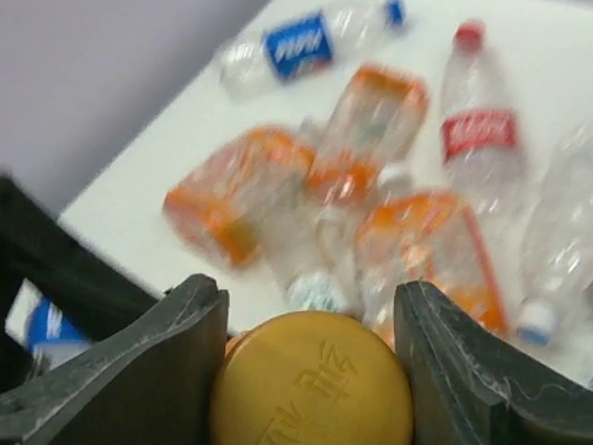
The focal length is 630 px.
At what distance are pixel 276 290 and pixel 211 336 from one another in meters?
0.483

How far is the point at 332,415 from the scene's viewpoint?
0.357 feet

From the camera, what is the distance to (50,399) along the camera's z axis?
3.05 inches

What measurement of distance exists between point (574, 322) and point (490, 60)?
0.283 meters

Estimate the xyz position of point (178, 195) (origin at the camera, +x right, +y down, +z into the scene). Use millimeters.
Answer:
(-118, -27, 640)

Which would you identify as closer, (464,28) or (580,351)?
(580,351)

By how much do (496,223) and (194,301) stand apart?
0.488m

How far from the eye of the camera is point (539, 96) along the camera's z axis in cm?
63.3

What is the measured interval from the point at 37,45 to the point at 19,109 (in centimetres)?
7.6

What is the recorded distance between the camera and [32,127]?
754mm

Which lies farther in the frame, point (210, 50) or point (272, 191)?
point (210, 50)

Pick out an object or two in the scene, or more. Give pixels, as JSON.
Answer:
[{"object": "red-labelled clear bottle", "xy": [481, 131]}]

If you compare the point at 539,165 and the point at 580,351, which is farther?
the point at 539,165

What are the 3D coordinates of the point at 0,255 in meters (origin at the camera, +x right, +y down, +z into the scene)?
(-0.109, 0.012, 0.238)

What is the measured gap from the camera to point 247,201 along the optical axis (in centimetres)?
61.7

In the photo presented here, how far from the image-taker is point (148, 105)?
2.837 feet

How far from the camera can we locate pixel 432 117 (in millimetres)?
666

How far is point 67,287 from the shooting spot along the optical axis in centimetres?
24.7
